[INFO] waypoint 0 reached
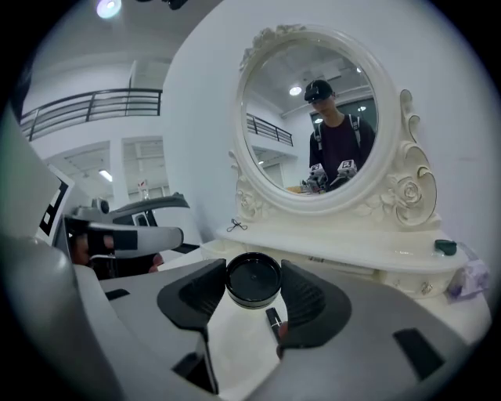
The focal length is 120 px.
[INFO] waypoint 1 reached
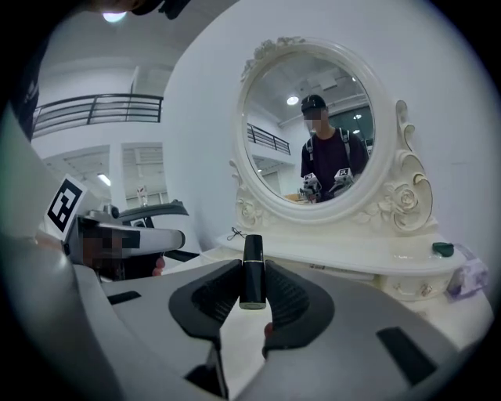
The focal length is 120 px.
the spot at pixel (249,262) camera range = 0.107 m
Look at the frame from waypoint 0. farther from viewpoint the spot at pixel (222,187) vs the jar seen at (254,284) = the spot at pixel (222,187)
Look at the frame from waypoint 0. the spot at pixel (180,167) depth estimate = 1.143 m
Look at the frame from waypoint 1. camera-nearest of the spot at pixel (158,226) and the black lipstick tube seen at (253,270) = the black lipstick tube seen at (253,270)
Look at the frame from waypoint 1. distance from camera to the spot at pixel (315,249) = 0.276 m
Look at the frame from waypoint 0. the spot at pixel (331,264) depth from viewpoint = 0.262 m
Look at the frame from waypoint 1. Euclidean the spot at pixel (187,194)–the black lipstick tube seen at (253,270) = 1.133 m
